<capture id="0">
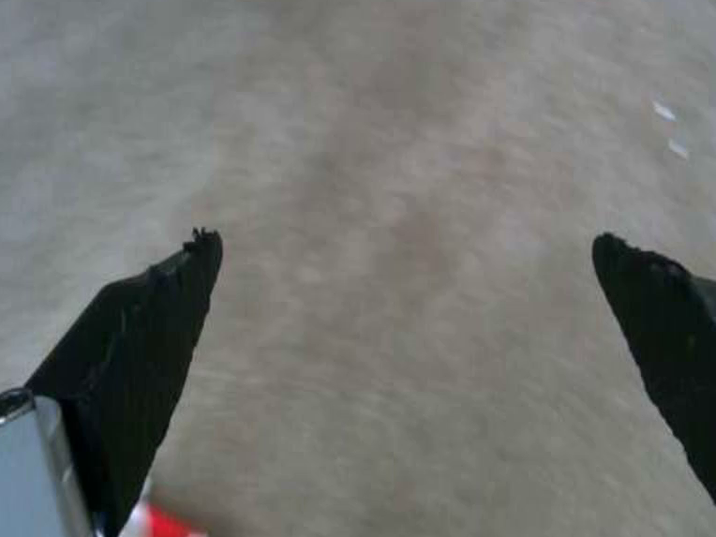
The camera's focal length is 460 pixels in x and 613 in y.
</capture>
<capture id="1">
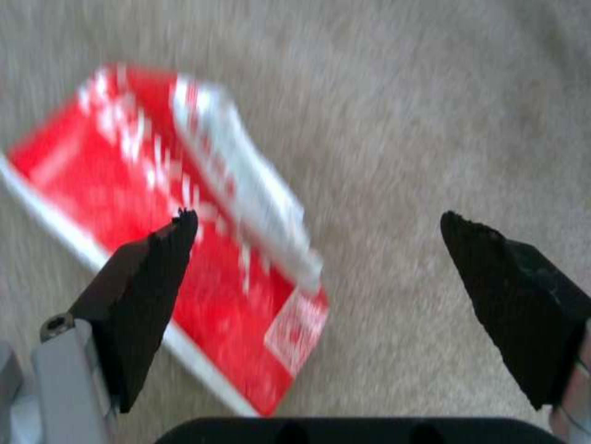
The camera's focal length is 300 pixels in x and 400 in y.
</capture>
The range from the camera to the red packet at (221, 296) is 151 mm.
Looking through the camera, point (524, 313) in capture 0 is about 297 mm away.
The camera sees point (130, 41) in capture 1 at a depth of 151 mm.
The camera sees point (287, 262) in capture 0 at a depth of 301 mm.
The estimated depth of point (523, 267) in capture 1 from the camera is 85 mm.
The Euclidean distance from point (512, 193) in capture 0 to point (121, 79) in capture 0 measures 296 mm.
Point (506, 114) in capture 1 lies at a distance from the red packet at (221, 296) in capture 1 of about 322 mm.
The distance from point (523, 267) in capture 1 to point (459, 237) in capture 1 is 27 mm.
